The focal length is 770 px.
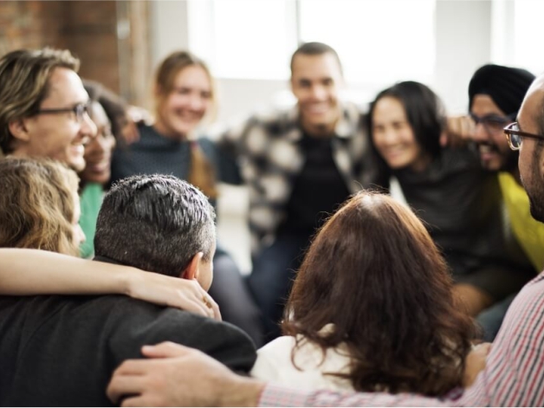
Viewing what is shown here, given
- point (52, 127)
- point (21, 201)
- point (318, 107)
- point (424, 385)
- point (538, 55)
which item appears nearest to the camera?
point (424, 385)

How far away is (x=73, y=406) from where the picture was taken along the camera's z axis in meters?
1.43

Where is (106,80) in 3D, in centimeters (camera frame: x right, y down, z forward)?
(-115, -86, 531)

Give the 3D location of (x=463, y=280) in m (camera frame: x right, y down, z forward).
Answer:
(0.71, 0.28, 2.84)

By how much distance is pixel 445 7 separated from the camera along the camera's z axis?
4.54 meters

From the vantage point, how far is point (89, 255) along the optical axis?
240 centimetres

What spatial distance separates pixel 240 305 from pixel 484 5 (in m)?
2.58

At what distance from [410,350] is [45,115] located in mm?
1672

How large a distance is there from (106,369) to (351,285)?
48 centimetres

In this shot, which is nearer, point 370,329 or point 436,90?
point 370,329

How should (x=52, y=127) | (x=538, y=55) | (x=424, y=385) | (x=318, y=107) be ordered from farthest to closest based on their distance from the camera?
(x=538, y=55) > (x=318, y=107) > (x=52, y=127) > (x=424, y=385)

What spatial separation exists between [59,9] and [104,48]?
16.5 inches

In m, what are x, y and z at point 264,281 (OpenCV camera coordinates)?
(-0.03, 0.32, 3.14)

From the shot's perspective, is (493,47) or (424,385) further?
(493,47)

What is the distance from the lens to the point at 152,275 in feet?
4.95

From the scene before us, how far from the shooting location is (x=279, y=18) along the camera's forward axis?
5373 mm

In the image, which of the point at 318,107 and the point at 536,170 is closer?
the point at 536,170

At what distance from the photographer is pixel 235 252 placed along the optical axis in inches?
192

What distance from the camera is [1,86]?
2.62m

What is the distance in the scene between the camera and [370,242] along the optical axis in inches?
57.4

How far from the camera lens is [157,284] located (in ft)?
4.89

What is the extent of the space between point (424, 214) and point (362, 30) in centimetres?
243

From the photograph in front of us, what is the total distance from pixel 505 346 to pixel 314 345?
1.14 feet
